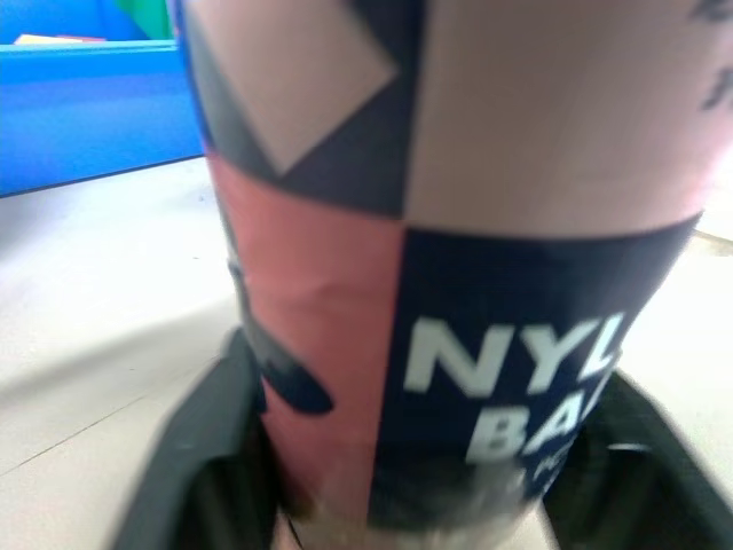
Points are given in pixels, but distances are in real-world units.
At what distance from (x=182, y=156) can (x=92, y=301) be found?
4.64 inches

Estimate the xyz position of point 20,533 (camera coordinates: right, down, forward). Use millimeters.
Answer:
(-75, 56, 97)

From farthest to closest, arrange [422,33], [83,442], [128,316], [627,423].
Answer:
[128,316] > [83,442] > [627,423] > [422,33]

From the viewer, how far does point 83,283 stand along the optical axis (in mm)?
169

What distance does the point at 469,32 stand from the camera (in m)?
0.04

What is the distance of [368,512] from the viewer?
60 millimetres

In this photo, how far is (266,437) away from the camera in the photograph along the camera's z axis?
6.4 centimetres

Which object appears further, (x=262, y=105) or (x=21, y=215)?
(x=21, y=215)

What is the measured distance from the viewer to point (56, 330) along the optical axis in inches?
5.83

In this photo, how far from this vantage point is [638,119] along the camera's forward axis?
0.141ft

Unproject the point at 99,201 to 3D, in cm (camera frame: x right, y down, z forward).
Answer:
(-13.3, -3.7, 22.2)

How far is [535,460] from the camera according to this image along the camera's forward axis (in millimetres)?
60

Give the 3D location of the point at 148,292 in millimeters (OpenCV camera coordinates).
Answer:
(-83, 6, 169)

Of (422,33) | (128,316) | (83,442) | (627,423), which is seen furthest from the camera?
(128,316)

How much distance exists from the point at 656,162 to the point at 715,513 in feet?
0.14

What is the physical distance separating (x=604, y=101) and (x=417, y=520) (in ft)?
0.18

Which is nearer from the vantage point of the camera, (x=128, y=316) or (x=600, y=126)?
(x=600, y=126)

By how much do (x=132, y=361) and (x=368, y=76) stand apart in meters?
0.13

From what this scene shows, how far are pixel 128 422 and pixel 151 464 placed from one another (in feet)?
0.25

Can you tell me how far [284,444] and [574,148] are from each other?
5.0 centimetres

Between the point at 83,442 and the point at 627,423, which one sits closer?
the point at 627,423

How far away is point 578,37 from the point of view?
38mm

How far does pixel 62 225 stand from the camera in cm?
20.1
